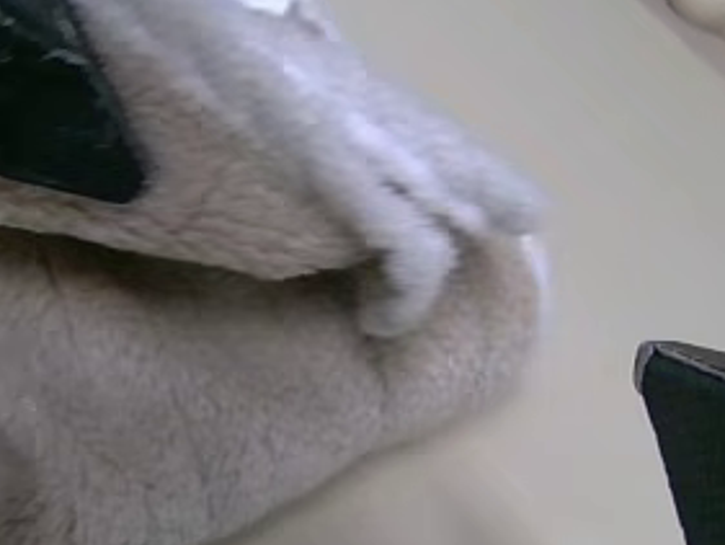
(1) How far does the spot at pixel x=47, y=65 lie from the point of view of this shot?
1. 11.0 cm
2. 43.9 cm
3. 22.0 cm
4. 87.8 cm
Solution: 1
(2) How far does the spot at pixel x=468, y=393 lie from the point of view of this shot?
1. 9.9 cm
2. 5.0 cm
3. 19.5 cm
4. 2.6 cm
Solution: 3
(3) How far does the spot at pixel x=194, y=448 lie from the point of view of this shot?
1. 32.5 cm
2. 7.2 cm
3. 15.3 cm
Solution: 3
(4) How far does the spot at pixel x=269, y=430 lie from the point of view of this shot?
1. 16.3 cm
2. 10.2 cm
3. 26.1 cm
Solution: 1
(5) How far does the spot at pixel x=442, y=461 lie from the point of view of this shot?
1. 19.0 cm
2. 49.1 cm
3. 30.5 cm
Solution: 1
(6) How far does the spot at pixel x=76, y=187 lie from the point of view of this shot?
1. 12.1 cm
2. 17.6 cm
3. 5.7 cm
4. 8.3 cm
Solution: 1
